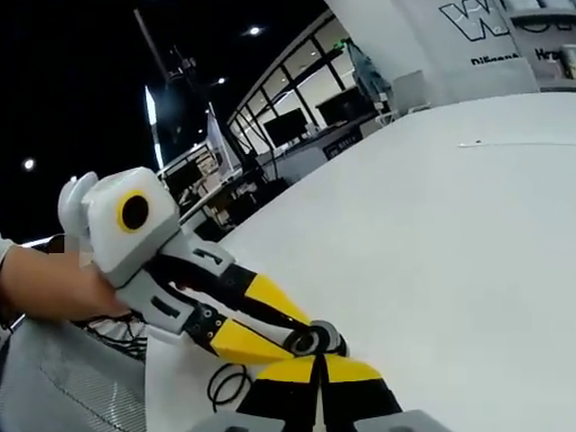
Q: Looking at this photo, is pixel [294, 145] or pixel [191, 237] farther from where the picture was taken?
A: pixel [294, 145]
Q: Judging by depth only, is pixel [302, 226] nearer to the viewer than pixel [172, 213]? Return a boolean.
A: false
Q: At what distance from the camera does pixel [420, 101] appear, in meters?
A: 1.776
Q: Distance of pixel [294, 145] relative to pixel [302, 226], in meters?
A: 2.291
